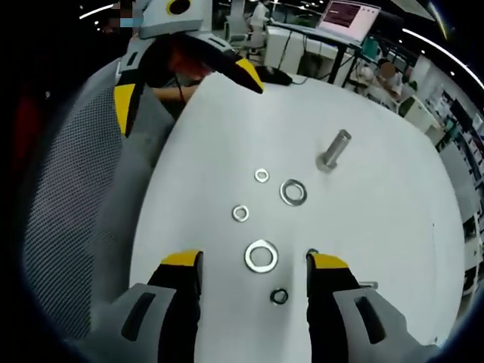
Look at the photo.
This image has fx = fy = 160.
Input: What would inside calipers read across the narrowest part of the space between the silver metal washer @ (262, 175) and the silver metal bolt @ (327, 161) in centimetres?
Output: 8.0 cm
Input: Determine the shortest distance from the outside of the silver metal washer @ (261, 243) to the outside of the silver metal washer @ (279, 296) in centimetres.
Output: 2.0 cm
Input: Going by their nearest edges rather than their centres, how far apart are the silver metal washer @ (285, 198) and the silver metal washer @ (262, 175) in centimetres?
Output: 1.8 cm
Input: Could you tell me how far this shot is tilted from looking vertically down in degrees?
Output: 30 deg
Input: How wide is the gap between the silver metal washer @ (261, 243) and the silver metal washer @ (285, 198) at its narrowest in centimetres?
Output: 5.2 cm
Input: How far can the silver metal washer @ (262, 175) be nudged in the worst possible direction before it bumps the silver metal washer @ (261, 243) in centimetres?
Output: 7.2 cm
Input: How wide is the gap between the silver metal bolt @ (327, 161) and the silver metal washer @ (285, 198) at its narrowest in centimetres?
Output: 4.6 cm
